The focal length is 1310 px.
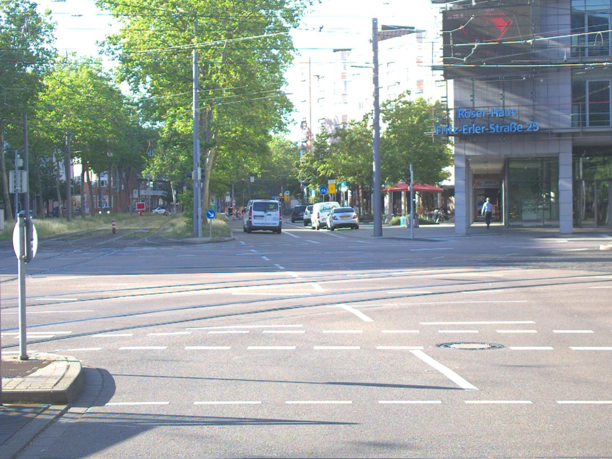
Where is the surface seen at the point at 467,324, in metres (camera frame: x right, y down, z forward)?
(2.09, 1.22, 16.93)

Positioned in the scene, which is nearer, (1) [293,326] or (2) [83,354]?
(2) [83,354]

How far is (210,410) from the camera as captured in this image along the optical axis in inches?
389

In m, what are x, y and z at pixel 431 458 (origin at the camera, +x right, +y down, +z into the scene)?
(0.78, 1.41, 8.13)

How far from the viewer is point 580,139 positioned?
62.4 m

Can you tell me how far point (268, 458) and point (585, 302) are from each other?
1311 cm

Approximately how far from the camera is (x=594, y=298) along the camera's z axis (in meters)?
21.0

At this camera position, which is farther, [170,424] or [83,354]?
[83,354]

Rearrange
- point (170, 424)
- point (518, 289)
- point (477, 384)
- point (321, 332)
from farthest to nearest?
point (518, 289), point (321, 332), point (477, 384), point (170, 424)

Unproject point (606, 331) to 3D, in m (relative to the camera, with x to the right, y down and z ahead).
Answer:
(3.70, 1.25, 16.13)

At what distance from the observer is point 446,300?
21243mm

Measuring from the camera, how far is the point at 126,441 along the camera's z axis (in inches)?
342

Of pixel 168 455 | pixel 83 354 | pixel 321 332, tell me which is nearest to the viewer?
pixel 168 455

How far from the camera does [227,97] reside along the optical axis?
6725 cm

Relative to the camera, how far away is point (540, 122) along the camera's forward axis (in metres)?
61.6

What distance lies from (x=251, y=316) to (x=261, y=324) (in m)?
1.39

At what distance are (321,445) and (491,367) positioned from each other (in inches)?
176

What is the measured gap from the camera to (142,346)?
47.8 feet

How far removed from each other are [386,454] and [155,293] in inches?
636

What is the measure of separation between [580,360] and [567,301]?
7.31 m

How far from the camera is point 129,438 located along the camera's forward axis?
882 cm

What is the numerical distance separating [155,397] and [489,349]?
4721 millimetres
